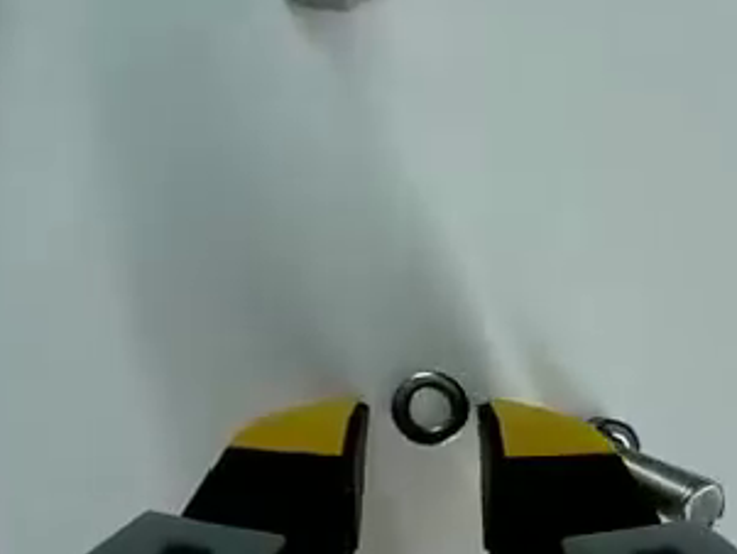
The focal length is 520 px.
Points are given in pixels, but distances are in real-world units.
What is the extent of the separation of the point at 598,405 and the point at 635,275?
0.04 metres

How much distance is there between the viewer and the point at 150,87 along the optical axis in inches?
6.02

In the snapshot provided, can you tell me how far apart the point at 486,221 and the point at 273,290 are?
0.06m

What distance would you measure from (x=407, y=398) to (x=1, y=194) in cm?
15.4

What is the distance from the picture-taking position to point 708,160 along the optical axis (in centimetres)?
14.0

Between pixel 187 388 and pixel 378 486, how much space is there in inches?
2.31

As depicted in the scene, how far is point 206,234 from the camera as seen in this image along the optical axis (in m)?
0.14

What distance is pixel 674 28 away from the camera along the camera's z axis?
0.15m

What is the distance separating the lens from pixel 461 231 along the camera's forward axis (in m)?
0.14

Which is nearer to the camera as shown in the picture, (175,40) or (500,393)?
(500,393)

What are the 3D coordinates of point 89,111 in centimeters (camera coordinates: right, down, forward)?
(-9.7, -5.2, 15.3)

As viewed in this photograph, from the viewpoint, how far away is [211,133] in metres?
0.15

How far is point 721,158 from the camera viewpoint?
140 mm

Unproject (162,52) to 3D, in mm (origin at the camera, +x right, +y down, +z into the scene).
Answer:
(-72, -73, 154)

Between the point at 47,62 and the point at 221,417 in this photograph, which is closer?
the point at 221,417

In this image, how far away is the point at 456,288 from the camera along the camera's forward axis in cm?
13.9

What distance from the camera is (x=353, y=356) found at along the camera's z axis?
13.8 centimetres

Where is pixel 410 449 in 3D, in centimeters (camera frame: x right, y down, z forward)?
(1.1, 4.7, 13.4)

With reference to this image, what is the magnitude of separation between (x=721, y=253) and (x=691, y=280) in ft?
0.05
